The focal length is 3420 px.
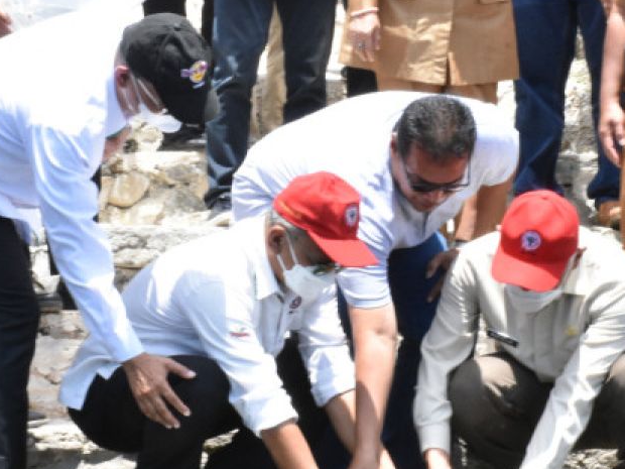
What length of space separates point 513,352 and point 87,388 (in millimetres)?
1572

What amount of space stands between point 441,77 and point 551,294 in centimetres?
209

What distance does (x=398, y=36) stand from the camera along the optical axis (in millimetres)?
13223

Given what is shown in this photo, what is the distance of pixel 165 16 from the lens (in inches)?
413

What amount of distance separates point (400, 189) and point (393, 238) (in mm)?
219

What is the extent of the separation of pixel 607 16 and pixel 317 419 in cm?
293

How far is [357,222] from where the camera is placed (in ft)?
34.3

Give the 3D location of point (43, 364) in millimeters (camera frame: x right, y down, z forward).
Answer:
(-1010, 489, 12869)

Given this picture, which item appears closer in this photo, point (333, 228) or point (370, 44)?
point (333, 228)

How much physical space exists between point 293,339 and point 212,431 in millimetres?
549

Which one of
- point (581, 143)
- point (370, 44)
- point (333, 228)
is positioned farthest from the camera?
point (581, 143)

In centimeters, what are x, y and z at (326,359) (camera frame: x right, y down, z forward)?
(4, 41, 1119)

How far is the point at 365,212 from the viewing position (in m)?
11.2

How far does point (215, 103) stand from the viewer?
427 inches

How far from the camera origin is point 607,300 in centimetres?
1137

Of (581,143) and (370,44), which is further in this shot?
(581,143)

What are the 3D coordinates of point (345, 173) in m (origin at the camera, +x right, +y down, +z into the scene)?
(0.11, -0.20, 11.30)

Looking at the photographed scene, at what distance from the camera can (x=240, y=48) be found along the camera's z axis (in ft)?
46.0

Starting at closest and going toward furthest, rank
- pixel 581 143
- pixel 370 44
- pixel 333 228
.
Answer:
pixel 333 228 → pixel 370 44 → pixel 581 143

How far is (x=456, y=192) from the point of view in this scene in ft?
37.5

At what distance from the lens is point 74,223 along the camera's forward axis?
10.2m

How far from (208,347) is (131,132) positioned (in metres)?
5.63

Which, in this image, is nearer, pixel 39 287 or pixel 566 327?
pixel 566 327
